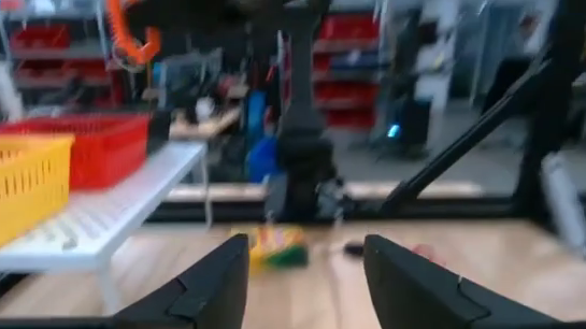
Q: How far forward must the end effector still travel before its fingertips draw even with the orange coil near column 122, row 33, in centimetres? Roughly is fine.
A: Looks like 21 cm.
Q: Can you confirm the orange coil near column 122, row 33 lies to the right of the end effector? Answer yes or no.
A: No.
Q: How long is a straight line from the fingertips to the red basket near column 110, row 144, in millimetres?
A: Close to 276 mm.
